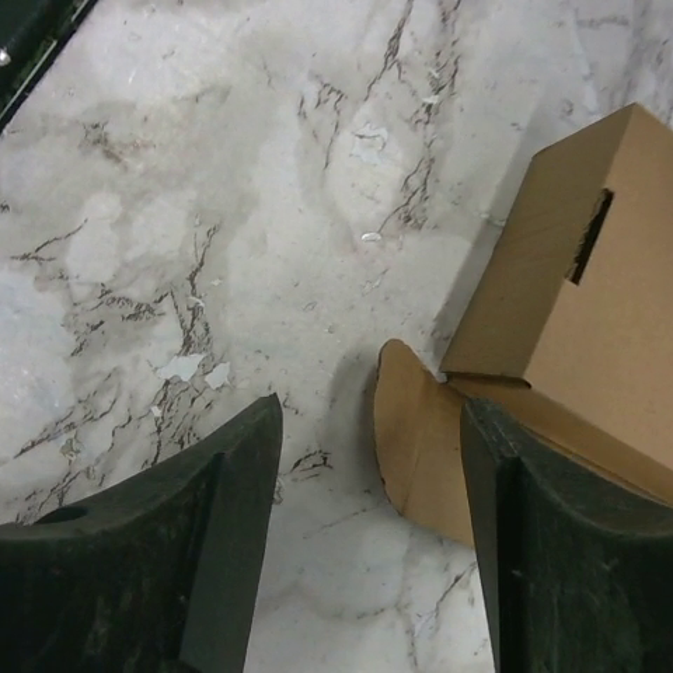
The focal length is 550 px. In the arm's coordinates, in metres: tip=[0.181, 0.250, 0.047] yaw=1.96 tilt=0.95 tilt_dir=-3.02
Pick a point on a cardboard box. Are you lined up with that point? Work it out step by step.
Cardboard box: at (652, 323)
Going straight down, the gripper lands at: (336, 397)
Error right in the image ≈ 0.079 m
Error up in the image ≈ 0.023 m
Image right, in the arm's axes = (cos(yaw), sin(yaw)) = (cos(1.96), sin(1.96)) = (-0.379, 0.925)
Image up, in the arm's axes = (-sin(yaw), cos(yaw)) = (-0.925, -0.379)
Move = error right × image right + error up × image up = 0.079 × (-0.379, 0.925) + 0.023 × (-0.925, -0.379) = (-0.051, 0.064) m
New position = tip + move = (0.181, 0.250) + (-0.051, 0.064) = (0.130, 0.314) m
Distance to move = √((-0.051)² + 0.064²) = 0.082 m
Lined up (within 0.02 m)? 0.082 ≥ 0.02, so no
